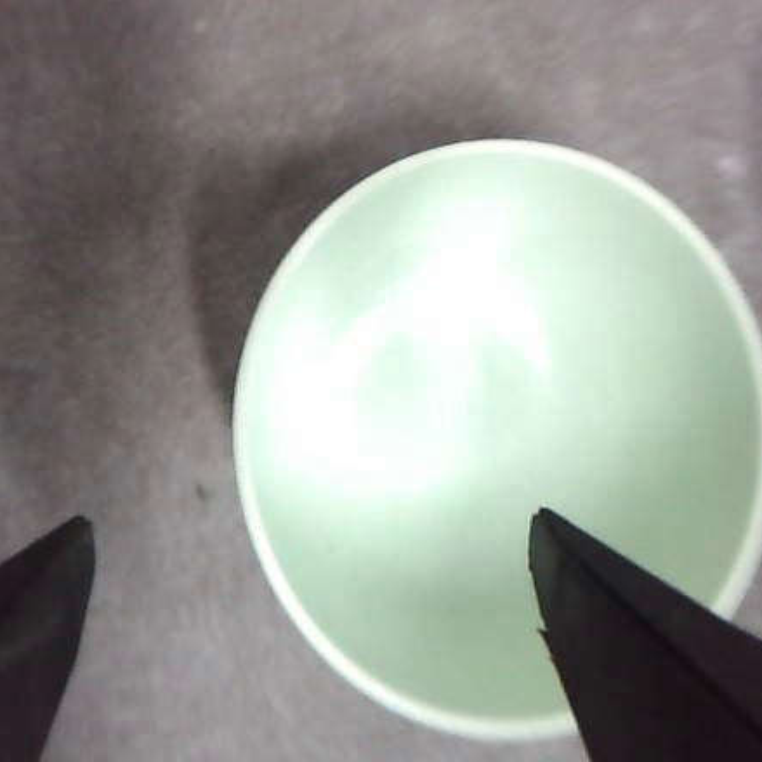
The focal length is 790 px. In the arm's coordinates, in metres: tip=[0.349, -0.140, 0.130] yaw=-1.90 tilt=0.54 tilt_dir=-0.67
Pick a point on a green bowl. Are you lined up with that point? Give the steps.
Green bowl: at (500, 335)
Where the gripper would land: (274, 514)
Offset right in the image ≈ 0.074 m
Offset up in the image ≈ 0.050 m
Image right, in the arm's axes = (cos(yaw), sin(yaw)) = (cos(-1.90), sin(-1.90)) = (-0.323, -0.946)
Image up, in the arm's axes = (-sin(yaw), cos(yaw)) = (0.946, -0.323)
Move = offset right × image right + offset up × image up = 0.074 × (-0.323, -0.946) + 0.050 × (0.946, -0.323) = (0.023, -0.086) m
Goal = tip + move = (0.349, -0.140) + (0.023, -0.086) = (0.372, -0.226) m
Length of the move = √(0.023² + (-0.086)²) = 0.089 m
Lined up (within 0.02 m)? 0.089 ≥ 0.02, so no
